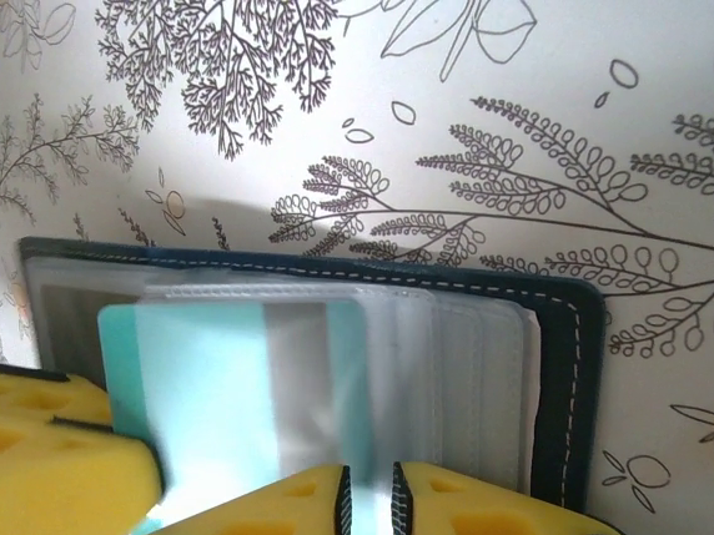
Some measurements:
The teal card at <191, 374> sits forty-four millimetres from the gripper's fingertips.
